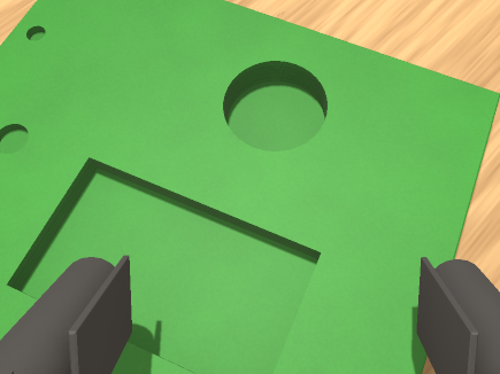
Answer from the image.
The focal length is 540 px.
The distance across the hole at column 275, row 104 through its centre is 32 millimetres.
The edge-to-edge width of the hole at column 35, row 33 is 6 millimetres.
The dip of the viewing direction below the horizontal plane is 68°.
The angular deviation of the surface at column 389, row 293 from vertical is 90°.
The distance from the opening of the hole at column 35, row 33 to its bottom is 3 millimetres.
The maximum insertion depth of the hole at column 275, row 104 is 12 millimetres.
